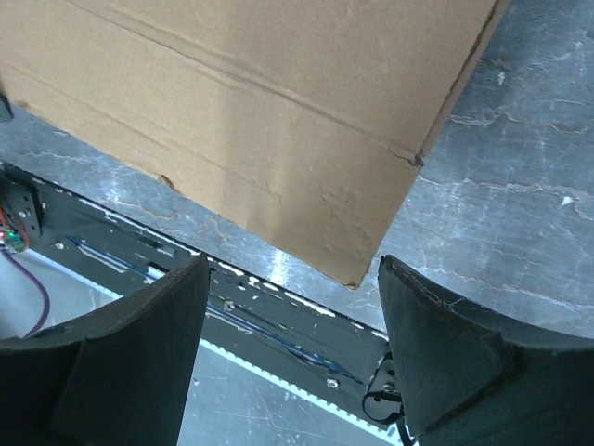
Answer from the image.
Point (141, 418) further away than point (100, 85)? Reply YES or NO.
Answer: NO.
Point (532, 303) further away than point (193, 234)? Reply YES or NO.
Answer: NO.
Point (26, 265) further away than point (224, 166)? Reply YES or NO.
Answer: YES.
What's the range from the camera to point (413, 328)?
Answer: Roughly 10.6 cm.
